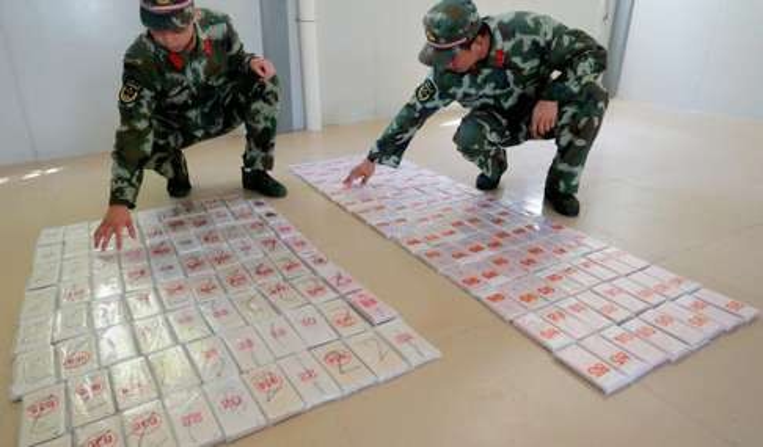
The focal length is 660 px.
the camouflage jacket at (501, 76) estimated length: 83 cm
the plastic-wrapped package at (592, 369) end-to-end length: 17 cm
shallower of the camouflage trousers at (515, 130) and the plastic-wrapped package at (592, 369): the plastic-wrapped package
